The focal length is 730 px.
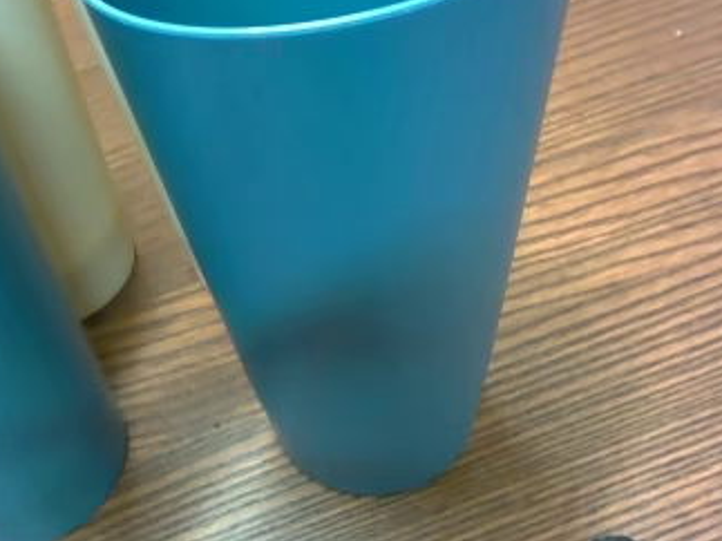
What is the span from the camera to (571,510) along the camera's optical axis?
0.23 m

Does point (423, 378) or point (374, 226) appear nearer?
point (374, 226)

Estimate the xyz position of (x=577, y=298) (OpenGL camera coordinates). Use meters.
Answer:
(0.077, -0.011, -0.283)

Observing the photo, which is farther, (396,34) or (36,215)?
(36,215)

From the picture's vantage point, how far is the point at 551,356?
26.6cm

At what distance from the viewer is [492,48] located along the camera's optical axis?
0.387 feet

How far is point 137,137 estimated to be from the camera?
1.236 ft

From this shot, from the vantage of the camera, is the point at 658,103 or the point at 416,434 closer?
the point at 416,434

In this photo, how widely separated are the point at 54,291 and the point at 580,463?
168 mm

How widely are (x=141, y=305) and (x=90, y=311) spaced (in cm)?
2.2

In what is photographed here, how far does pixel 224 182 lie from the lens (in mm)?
130

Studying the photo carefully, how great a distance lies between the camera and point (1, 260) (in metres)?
0.16

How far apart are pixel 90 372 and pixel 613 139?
24.5cm

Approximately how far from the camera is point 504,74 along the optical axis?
0.12m

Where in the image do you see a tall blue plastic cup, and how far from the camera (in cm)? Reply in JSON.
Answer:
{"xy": [343, 206], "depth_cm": 13.0}

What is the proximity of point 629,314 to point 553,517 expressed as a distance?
8.5 centimetres

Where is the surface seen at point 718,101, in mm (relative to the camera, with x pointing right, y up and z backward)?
(153, 73, -356)

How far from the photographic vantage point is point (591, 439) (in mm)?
243
